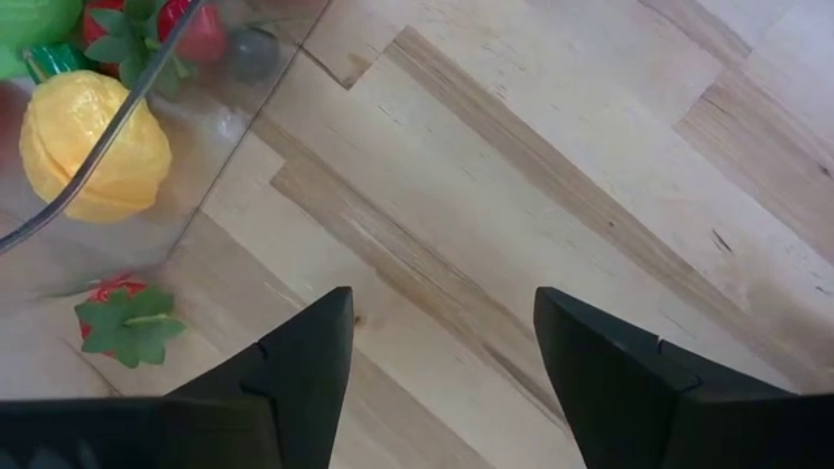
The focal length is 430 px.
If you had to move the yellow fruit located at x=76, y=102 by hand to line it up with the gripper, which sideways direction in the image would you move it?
right
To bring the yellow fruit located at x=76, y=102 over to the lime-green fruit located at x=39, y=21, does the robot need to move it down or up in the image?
up
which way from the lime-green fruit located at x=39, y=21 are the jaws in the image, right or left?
right
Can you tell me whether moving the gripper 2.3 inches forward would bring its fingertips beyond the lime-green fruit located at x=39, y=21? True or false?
false
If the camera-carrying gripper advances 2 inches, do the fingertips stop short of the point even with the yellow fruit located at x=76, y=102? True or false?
true
